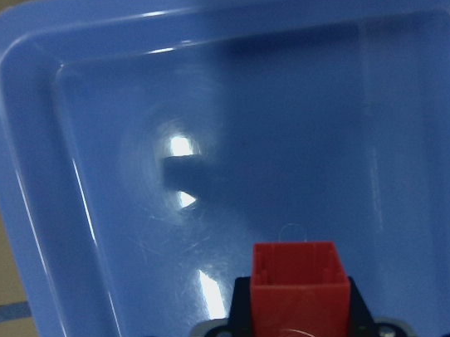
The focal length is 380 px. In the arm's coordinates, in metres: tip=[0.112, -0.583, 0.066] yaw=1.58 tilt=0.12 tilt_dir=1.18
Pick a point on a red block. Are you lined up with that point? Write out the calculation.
Red block: pixel (300, 298)
Spot straight below the gripper: (272, 241)
Error right in the image ≈ -0.004 m
Error up in the image ≈ 0.019 m, after correcting for the viewing angle (in raw pixels, the point is below the landing spot)
Image right, in the arm's axes = (cos(yaw), sin(yaw)) = (cos(1.58), sin(1.58)) = (-0.009, 1.000)
Image up, in the arm's axes = (-sin(yaw), cos(yaw)) = (-1.000, -0.009)
Move = error right × image right + error up × image up = -0.004 × (-0.009, 1.000) + 0.019 × (-1.000, -0.009) = (-0.019, -0.004) m
New position = tip + move = (0.112, -0.583) + (-0.019, -0.004) = (0.093, -0.587) m
Distance to move = √((-0.019)² + (-0.004)²) = 0.019 m
Lined up (within 0.02 m)? 0.019 < 0.02, so yes
